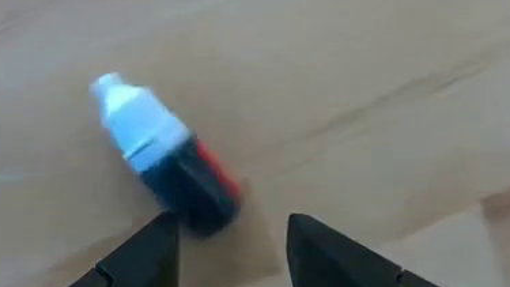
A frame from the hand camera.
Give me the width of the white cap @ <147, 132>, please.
To grasp the white cap @ <147, 132>, the gripper must open about 1.5 cm.

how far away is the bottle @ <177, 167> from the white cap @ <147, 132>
The segment joining the white cap @ <147, 132> and the bottle @ <177, 167> has a length of 1.2 cm.

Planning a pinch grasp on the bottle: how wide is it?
The estimated width of the bottle is 1.8 cm.

